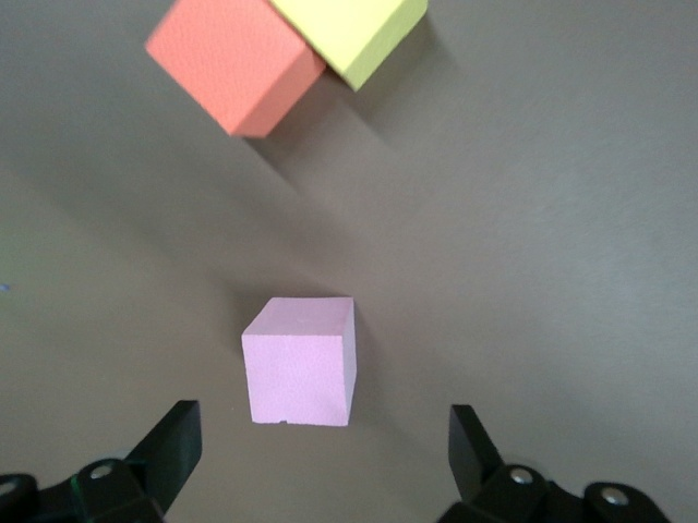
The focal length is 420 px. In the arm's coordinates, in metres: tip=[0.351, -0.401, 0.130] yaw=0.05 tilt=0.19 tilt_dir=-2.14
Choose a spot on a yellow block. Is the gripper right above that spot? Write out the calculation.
Yellow block: pixel (352, 33)
Spot straight below the gripper: (353, 330)
Error right in the picture ≈ 0.005 m
Error up in the picture ≈ 0.158 m
Picture right, in the arm's axes = (cos(yaw), sin(yaw)) = (cos(0.05), sin(0.05)) = (0.999, 0.050)
Picture up, in the arm's axes = (-sin(yaw), cos(yaw)) = (-0.050, 0.999)
Move = error right × picture right + error up × picture up = 0.005 × (0.999, 0.050) + 0.158 × (-0.050, 0.999) = (-0.003, 0.158) m
Target = tip + move = (0.351, -0.401) + (-0.003, 0.158) = (0.348, -0.243) m
Distance to move = √((-0.003)² + 0.158²) = 0.158 m
Lined up (within 0.02 m)? 0.158 ≥ 0.02, so no
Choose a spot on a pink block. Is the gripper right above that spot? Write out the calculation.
Pink block: pixel (299, 345)
Spot straight below the gripper: (353, 330)
Error right in the picture ≈ -0.027 m
Error up in the picture ≈ -0.001 m
Picture right, in the arm's axes = (cos(yaw), sin(yaw)) = (cos(0.05), sin(0.05)) = (0.999, 0.050)
Picture up, in the arm's axes = (-sin(yaw), cos(yaw)) = (-0.050, 0.999)
Move = error right × picture right + error up × picture up = -0.027 × (0.999, 0.050) + (-0.001) × (-0.050, 0.999) = (-0.027, -0.002) m
Target = tip + move = (0.351, -0.401) + (-0.027, -0.002) = (0.324, -0.403) m
Distance to move = √((-0.027)² + (-0.002)²) = 0.027 m
Lined up (within 0.02 m)? 0.027 ≥ 0.02, so no
